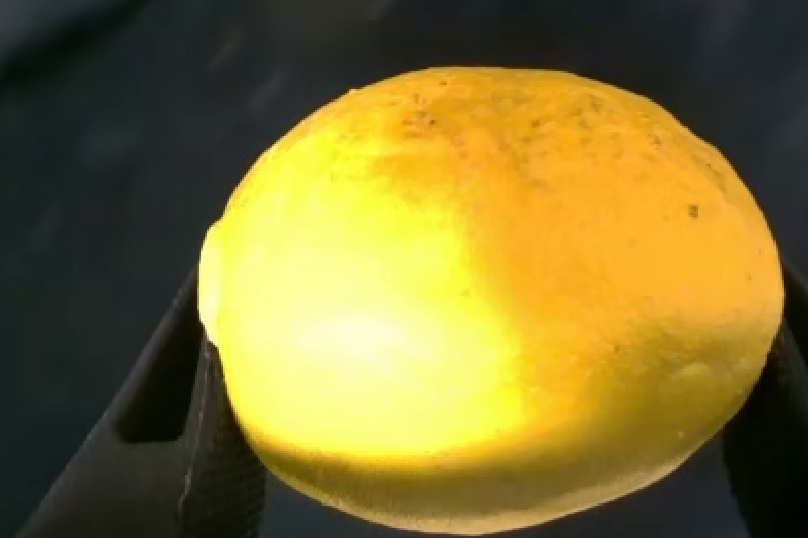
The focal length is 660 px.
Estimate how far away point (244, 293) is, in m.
0.077
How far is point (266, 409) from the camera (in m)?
0.075
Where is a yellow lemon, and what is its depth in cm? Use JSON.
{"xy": [490, 275], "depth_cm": 6.6}
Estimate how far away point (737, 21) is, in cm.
17.5
